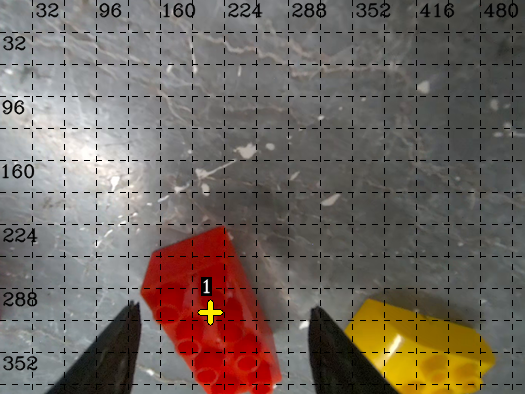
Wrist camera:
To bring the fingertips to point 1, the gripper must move 0.006m left, 0.007m up and 0.003m back.
